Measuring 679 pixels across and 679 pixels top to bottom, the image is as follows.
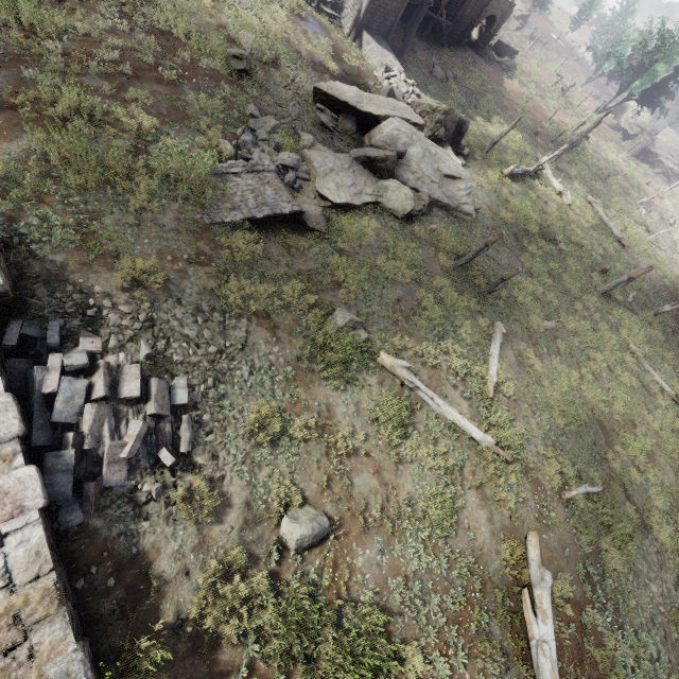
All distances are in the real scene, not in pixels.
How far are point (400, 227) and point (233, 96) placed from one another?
8.15 metres

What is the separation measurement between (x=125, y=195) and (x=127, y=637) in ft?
29.1

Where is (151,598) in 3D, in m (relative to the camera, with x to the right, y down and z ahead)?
(-2.96, 4.08, 5.34)

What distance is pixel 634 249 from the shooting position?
29.9m

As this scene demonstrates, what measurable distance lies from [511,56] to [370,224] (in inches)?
1911

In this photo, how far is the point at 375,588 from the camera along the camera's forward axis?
23.1 feet

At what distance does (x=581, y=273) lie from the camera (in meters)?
22.4

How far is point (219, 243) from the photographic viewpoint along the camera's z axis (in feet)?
30.4

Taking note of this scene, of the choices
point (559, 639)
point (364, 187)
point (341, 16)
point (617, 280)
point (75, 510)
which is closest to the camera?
point (75, 510)

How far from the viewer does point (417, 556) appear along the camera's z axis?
7.70m

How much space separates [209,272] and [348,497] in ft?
21.1

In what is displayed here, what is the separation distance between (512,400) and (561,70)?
242 feet

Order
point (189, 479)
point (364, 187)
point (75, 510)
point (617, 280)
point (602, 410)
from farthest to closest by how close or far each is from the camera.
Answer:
1. point (617, 280)
2. point (602, 410)
3. point (364, 187)
4. point (189, 479)
5. point (75, 510)

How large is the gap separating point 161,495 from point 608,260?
31434 millimetres

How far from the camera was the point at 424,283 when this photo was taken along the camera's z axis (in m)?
12.8

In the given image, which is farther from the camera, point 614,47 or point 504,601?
point 614,47

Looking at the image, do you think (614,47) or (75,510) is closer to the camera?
(75,510)

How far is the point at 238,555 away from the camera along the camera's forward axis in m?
6.24

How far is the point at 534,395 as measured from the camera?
1297cm

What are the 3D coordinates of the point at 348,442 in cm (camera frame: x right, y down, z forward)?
(22, 254, 834)

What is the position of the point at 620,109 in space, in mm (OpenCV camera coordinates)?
(49284, -40340, 59625)

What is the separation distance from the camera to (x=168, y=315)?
752cm

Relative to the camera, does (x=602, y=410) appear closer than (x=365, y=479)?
No
